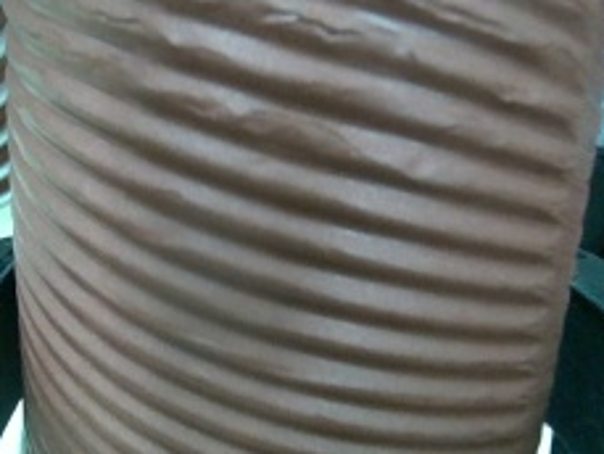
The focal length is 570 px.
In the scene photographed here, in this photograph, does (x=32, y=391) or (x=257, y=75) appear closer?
(x=257, y=75)

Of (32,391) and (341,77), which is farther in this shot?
(32,391)

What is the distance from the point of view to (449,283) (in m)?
0.054

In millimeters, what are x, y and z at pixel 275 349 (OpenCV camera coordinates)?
(-3, 11, 52)

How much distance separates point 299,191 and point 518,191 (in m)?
0.021

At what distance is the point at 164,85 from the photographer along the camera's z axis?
4.7 cm

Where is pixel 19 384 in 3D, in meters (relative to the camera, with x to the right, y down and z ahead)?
(-0.042, 0.024, 0.080)

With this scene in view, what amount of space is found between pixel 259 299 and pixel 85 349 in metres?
0.021

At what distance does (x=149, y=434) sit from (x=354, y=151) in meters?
0.035

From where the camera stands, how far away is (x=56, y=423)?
0.063 meters

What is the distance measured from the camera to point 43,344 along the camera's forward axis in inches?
2.43

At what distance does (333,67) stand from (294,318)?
22 millimetres

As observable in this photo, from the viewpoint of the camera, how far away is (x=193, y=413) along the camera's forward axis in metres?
0.055

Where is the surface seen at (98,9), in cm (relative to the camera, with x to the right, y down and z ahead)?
(-1.8, -1.9, 4.8)

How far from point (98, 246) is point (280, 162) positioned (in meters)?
0.020

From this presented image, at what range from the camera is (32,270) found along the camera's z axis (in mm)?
61

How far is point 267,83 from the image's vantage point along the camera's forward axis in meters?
0.046

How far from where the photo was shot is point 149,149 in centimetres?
4.9

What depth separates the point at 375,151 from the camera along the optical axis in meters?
0.049

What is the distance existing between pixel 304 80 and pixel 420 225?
0.016 metres
